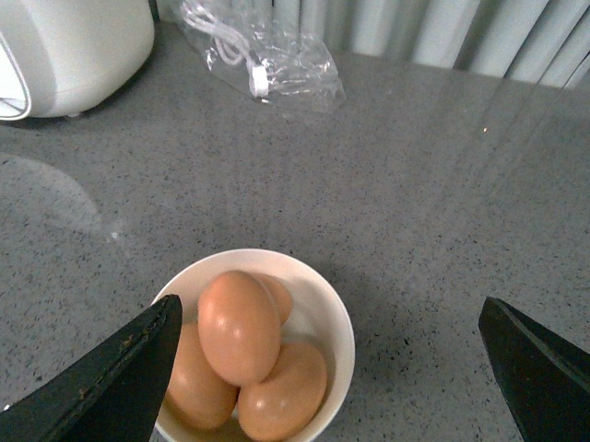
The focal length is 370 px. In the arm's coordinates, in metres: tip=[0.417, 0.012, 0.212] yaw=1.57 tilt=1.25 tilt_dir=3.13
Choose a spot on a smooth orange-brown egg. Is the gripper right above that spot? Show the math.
Smooth orange-brown egg: at (275, 407)
Spot straight below the gripper: (299, 416)
Offset right in the picture ≈ -0.013 m
Offset up in the picture ≈ 0.003 m
Picture right, in the arm's axes = (cos(yaw), sin(yaw)) = (cos(1.57), sin(1.57)) = (0.001, 1.000)
Picture up, in the arm's axes = (-sin(yaw), cos(yaw)) = (-1.000, 0.001)
Move = offset right * picture right + offset up * picture up = -0.013 * (0.001, 1.000) + 0.003 * (-1.000, 0.001) = (-0.003, -0.013) m
Target = tip + move = (0.417, 0.012) + (-0.003, -0.013) = (0.414, -0.001) m
Distance to move = sqrt((-0.003)^2 + (-0.013)^2) = 0.013 m
Lined up (within 0.02 m)? 0.013 < 0.02, so yes
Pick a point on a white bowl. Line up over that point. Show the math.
White bowl: at (318, 321)
Spot straight below the gripper: (299, 416)
Offset right in the picture ≈ 0.013 m
Offset up in the picture ≈ 0.060 m
Picture right, in the arm's axes = (cos(yaw), sin(yaw)) = (cos(1.57), sin(1.57)) = (0.001, 1.000)
Picture up, in the arm's axes = (-sin(yaw), cos(yaw)) = (-1.000, 0.001)
Move = offset right * picture right + offset up * picture up = 0.013 * (0.001, 1.000) + 0.060 * (-1.000, 0.001) = (-0.060, 0.013) m
Target = tip + move = (0.417, 0.012) + (-0.060, 0.013) = (0.357, 0.025) m
Distance to move = sqrt((-0.060)^2 + 0.013^2) = 0.061 m
Lined up to begin with (within 0.02 m)? 0.061 >= 0.02, so no
